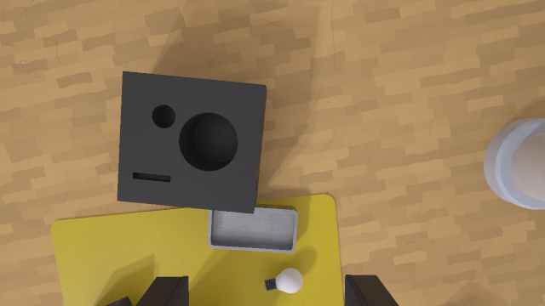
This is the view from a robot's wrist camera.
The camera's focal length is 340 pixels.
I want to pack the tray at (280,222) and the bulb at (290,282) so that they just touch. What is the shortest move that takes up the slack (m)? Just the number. 0.018
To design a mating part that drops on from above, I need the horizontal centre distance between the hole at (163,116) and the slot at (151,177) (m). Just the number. 0.054
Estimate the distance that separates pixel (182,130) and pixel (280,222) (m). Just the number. 0.139
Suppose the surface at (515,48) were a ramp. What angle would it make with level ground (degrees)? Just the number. 0
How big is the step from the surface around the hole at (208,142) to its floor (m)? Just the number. 0.054
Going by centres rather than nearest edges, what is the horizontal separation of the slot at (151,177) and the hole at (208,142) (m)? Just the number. 0.059
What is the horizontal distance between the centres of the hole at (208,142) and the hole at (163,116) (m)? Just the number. 0.043
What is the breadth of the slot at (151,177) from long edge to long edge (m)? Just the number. 0.006
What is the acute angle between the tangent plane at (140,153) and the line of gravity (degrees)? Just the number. 90
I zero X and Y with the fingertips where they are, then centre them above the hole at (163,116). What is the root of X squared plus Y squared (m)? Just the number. 0.117
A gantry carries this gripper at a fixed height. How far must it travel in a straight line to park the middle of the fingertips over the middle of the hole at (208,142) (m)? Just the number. 0.075
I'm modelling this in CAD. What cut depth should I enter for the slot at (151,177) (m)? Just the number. 0.008
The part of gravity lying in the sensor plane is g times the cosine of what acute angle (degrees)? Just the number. 83
